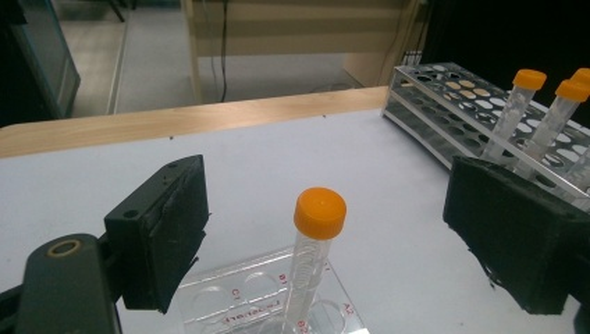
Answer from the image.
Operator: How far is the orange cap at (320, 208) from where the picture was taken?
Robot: 0.12 meters
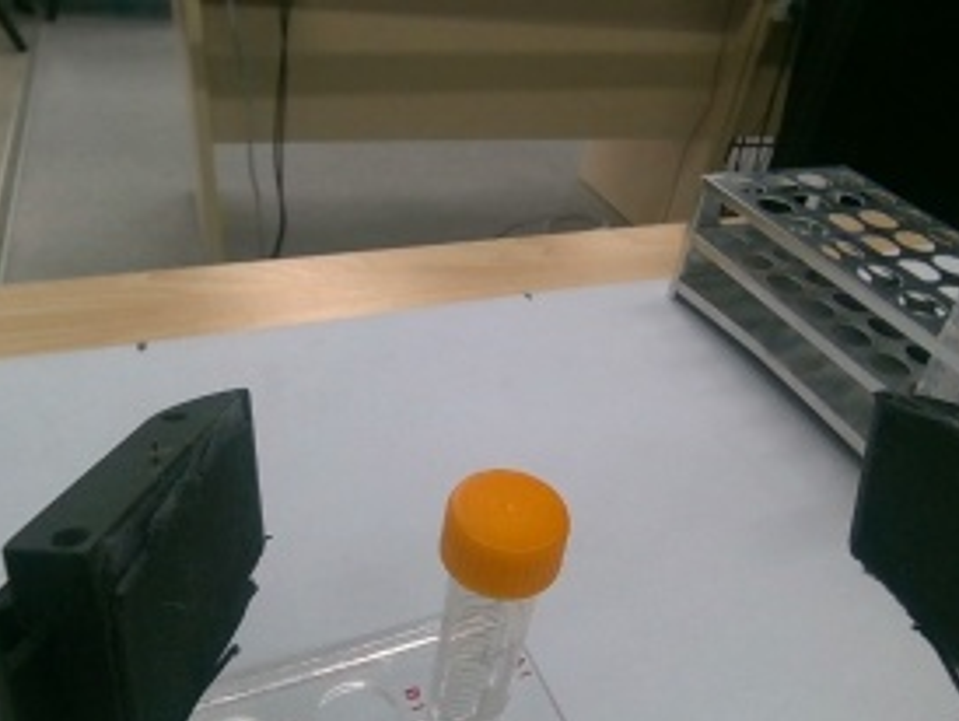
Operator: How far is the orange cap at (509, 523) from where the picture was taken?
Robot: 0.12 meters
